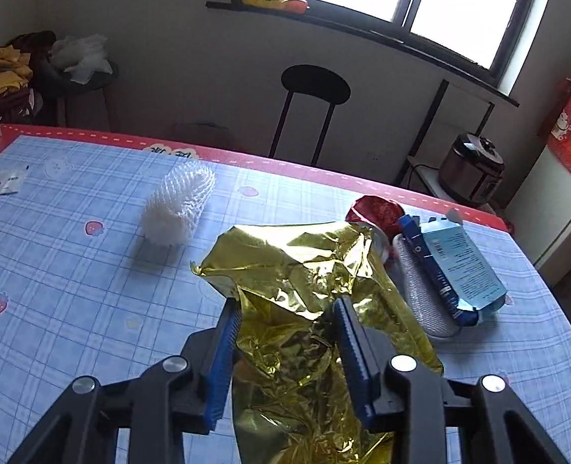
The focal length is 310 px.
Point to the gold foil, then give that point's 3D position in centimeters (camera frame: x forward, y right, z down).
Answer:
(313, 341), at (12.8, 1.2, 4.7)

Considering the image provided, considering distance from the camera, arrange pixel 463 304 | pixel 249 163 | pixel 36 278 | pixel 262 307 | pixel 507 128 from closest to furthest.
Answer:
pixel 262 307 < pixel 36 278 < pixel 463 304 < pixel 249 163 < pixel 507 128

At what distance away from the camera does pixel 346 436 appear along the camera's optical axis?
11.1cm

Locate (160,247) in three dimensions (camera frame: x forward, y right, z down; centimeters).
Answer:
(33.6, -14.4, 1.7)

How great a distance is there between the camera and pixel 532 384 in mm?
287

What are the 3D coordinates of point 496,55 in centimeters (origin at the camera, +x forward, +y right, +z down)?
(116.6, 113.3, -95.0)

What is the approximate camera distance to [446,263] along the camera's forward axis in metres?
0.367

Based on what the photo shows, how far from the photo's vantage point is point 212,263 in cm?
14.5

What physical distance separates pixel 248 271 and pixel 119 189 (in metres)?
0.334

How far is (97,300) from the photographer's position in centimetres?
26.8

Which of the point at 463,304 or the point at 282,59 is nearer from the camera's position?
the point at 463,304

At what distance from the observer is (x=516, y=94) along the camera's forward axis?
3.845 feet

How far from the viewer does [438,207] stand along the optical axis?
0.534 m

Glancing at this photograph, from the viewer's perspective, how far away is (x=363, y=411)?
2.79 inches

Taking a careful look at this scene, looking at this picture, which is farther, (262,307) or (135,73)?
(135,73)

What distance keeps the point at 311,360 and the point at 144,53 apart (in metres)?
1.217

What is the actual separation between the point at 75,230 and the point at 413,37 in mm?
1429

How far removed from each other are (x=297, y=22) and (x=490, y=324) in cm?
109.7

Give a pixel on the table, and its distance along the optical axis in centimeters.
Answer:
(37, 311), 23.5 centimeters
